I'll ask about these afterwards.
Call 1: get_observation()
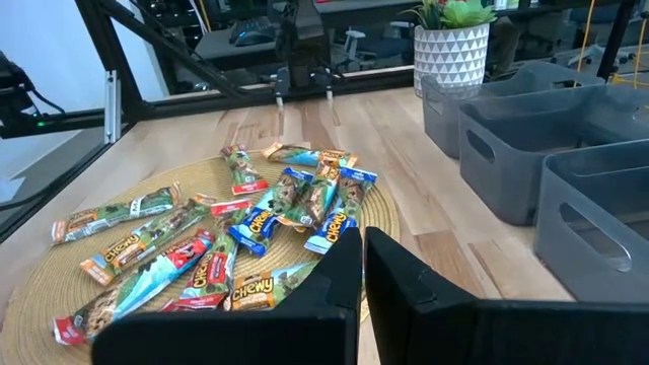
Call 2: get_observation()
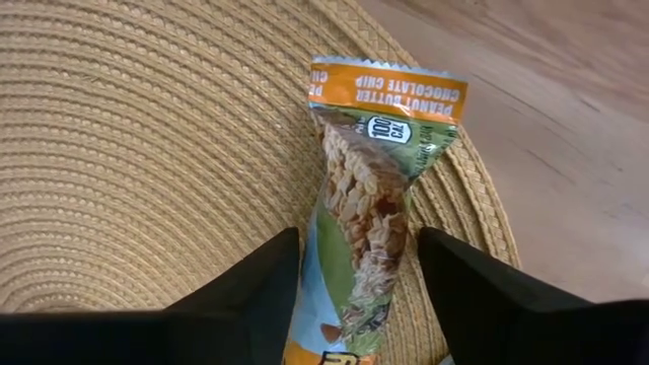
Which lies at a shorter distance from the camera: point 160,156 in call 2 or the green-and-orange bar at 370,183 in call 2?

Weighing point 160,156 in call 2 against the green-and-orange bar at 370,183 in call 2 for camera distance, the nearer is the green-and-orange bar at 370,183 in call 2.

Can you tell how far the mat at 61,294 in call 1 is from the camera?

Looking through the camera, the mat at 61,294 in call 1 is about 289 mm away.

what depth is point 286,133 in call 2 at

Looking through the camera, point 286,133 in call 2 is about 117 mm away.

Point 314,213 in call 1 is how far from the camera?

Judging by eye, point 314,213 in call 1 is 314 mm from the camera.

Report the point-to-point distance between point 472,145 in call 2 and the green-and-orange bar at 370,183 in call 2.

A straight line from point 472,145 in call 2 to the green-and-orange bar at 370,183 in call 2 would be 51 mm long.

